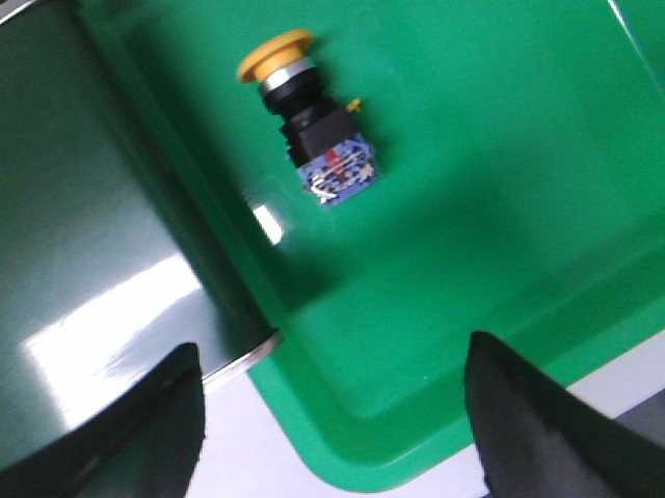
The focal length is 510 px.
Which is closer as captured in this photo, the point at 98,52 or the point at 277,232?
the point at 98,52

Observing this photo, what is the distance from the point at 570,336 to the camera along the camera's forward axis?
0.241m

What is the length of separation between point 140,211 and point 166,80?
0.092 m

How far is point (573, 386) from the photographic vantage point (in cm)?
26.5

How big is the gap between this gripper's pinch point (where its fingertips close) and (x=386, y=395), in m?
0.158

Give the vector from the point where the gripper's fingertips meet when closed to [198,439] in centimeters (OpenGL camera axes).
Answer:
(-3.0, -1.0, 1.1)

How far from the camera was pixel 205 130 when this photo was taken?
0.256 meters

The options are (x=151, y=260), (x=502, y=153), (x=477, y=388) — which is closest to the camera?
(x=477, y=388)

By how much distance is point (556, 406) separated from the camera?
8.1cm

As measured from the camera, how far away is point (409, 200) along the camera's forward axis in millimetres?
260

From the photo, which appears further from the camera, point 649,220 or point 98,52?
point 649,220

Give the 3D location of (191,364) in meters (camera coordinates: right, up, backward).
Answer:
(-0.027, -0.025, -0.101)

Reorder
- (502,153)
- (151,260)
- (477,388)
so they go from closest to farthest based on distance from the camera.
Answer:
(477,388) < (151,260) < (502,153)

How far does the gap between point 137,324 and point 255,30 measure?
15.4 centimetres

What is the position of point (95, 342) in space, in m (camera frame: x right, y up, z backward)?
(-0.089, -0.040, -0.196)

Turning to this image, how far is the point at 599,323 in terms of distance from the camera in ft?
0.784

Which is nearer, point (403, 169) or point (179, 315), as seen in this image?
point (179, 315)

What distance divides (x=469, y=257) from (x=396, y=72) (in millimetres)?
101

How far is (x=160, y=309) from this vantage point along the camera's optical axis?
0.641 ft

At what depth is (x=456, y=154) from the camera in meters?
0.259

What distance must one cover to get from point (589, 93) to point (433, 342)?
0.485ft

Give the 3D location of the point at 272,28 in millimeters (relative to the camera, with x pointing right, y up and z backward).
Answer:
(-28, 104, -258)

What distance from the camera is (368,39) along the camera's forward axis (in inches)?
10.15

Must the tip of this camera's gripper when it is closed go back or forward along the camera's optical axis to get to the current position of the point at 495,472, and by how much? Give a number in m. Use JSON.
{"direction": "back", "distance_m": 0.018}

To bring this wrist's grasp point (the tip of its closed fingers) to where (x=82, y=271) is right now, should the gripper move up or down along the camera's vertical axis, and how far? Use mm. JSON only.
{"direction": "up", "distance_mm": 19}

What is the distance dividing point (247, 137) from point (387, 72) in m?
0.078

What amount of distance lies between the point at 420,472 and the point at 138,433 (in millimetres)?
192
